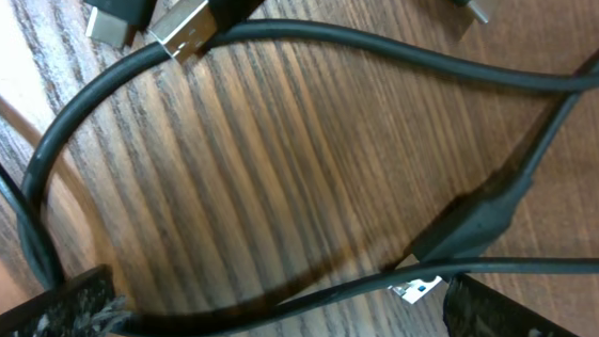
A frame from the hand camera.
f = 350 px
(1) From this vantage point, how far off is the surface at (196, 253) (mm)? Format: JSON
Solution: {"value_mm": 103}
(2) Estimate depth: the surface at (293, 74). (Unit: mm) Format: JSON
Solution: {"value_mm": 94}
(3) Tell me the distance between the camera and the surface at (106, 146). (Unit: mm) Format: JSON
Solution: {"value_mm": 91}
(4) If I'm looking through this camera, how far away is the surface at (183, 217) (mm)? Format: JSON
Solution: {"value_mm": 99}
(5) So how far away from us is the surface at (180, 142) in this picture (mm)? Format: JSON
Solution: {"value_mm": 94}
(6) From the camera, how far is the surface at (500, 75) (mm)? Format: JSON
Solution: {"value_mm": 100}
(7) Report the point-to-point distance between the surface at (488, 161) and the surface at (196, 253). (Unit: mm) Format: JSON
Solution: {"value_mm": 94}
